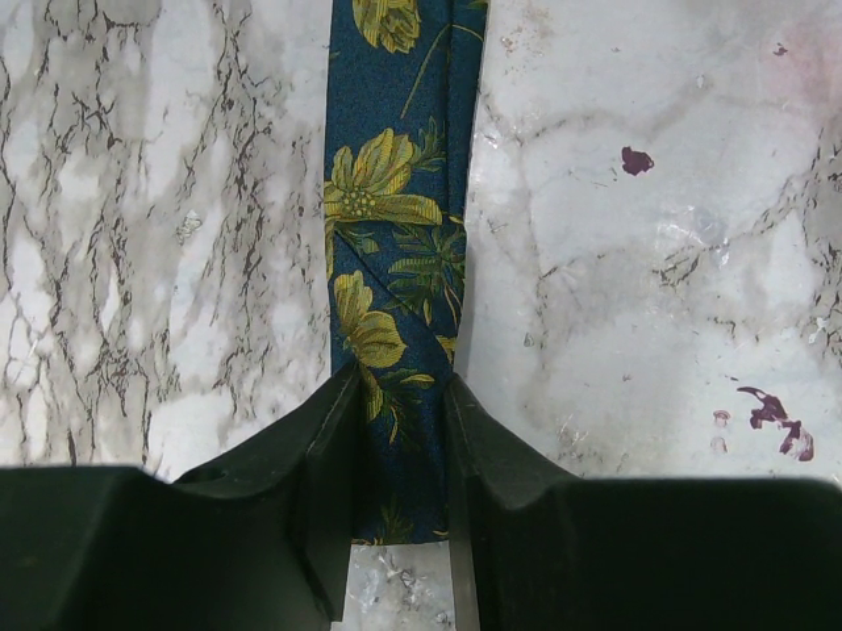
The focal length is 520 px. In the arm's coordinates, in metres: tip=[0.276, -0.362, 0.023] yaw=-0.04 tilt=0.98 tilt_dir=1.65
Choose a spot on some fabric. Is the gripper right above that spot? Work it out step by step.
Fabric: pixel (404, 55)
Where the gripper would land: (402, 386)
Error right in the image ≈ 0.002 m
Error up in the image ≈ 0.095 m
Image right, in the arm's axes = (cos(yaw), sin(yaw)) = (cos(-0.04), sin(-0.04)) = (0.999, -0.040)
Image up, in the arm's axes = (-sin(yaw), cos(yaw)) = (0.040, 0.999)
Move = error right * image right + error up * image up = 0.002 * (0.999, -0.040) + 0.095 * (0.040, 0.999) = (0.006, 0.095) m
Target = tip + move = (0.276, -0.362) + (0.006, 0.095) = (0.282, -0.267) m
Distance to move = sqrt(0.006^2 + 0.095^2) = 0.095 m
Lined up (within 0.02 m)? 0.095 >= 0.02, so no
